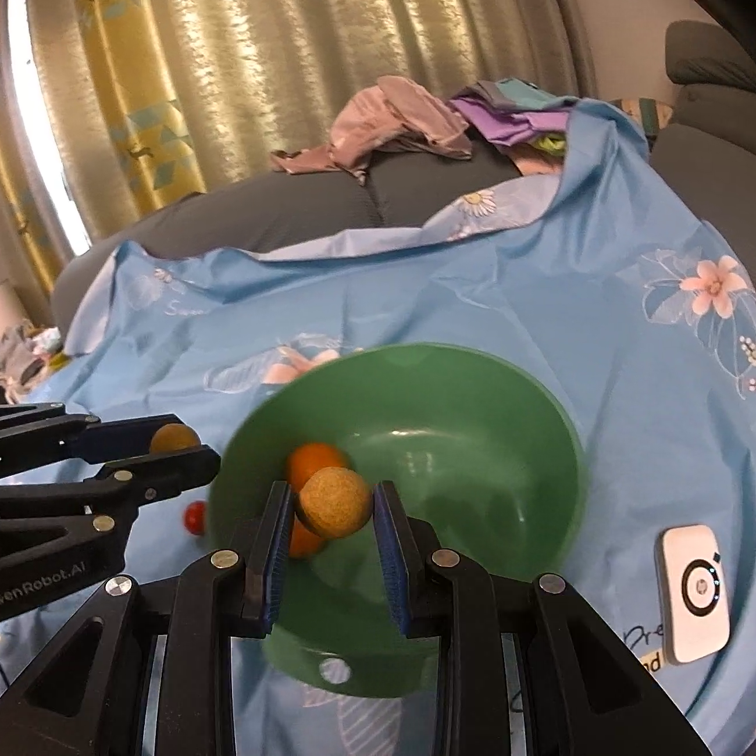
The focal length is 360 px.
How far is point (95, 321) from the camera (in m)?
0.629
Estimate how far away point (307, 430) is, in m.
0.263
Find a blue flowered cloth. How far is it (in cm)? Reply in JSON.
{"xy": [608, 292], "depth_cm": 37.5}
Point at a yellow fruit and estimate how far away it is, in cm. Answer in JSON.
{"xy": [175, 437], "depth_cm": 15.1}
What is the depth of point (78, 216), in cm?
85.4
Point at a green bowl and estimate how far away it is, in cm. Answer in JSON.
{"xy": [479, 450], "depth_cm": 23.9}
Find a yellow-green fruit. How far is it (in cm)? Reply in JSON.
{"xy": [334, 507], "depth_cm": 11.0}
